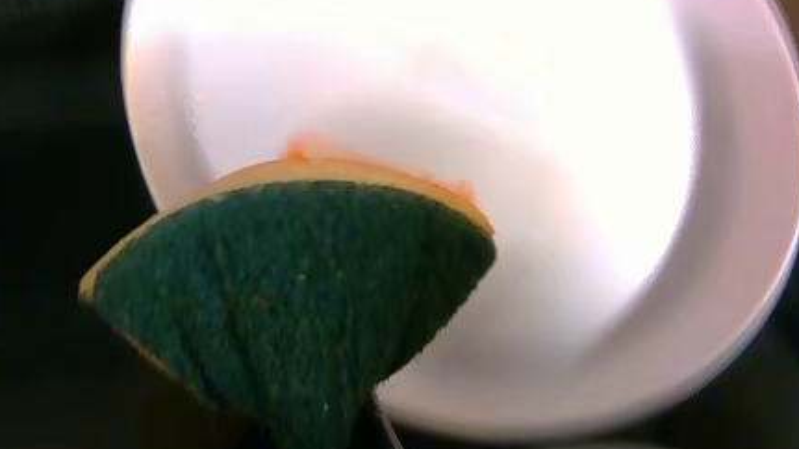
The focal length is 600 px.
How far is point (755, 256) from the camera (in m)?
0.160
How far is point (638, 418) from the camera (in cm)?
15.9
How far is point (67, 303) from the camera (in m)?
0.146
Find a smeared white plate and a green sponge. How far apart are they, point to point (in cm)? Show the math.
Smeared white plate: pixel (468, 95), depth: about 19.1 cm
Green sponge: pixel (301, 290), depth: about 7.5 cm
Offset in the image plane: about 6.5 cm
Depth offset = 19.1 - 7.5 = 11.6 cm
Total distance = sqrt(offset in the image plane^2 + depth offset^2) = sqrt(6.5^2 + 11.6^2) = 13.3 cm
